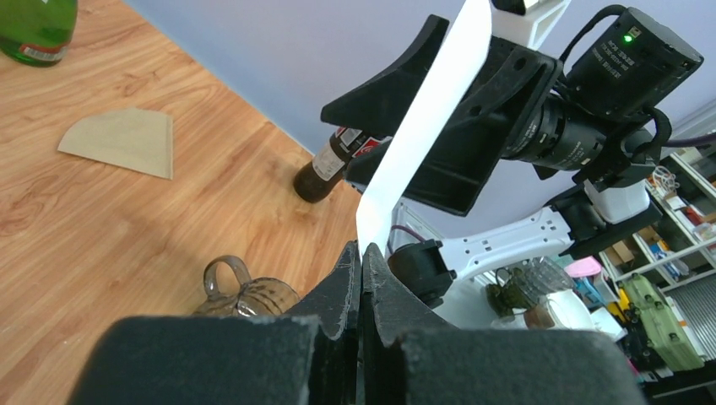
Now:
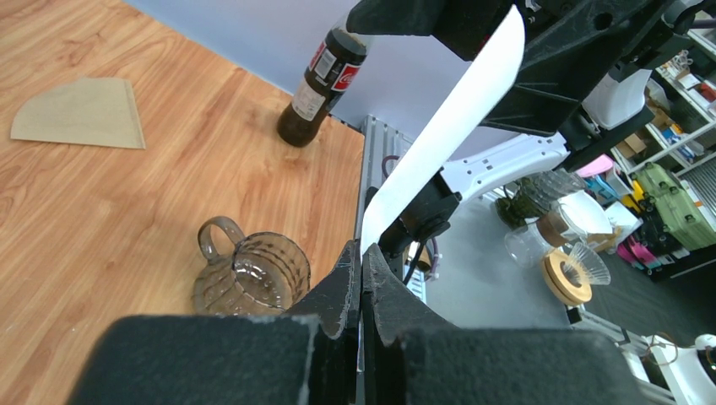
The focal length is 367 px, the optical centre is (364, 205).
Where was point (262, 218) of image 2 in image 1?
[264, 264]
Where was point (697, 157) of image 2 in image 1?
[682, 276]
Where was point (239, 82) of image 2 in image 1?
[266, 134]
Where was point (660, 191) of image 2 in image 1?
[646, 304]
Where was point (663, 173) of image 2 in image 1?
[649, 286]
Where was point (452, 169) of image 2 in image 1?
[450, 247]
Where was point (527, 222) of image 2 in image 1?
[514, 312]
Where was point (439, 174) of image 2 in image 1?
[437, 249]
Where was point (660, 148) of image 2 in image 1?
[647, 262]
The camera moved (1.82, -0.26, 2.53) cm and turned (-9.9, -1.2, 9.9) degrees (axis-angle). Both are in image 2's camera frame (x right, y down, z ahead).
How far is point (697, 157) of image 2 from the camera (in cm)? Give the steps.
Match in image 1: (682, 276)
Lens distortion: small
Corrected for the turn = (682, 276) rotated by (9.9, 1.2, -9.9) degrees = (696, 156)
Parallax in x = 696 - 697 = -1 px, too small to triangulate
Depth ≈ 344.3 cm
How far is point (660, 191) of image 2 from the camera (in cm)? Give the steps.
Match in image 1: (646, 304)
Lens distortion: small
Corrected for the turn = (646, 304) rotated by (9.9, 1.2, -9.9) degrees = (660, 190)
Parallax in y = 190 - 191 = -1 px, too small to triangulate
Depth ≈ 337.9 cm
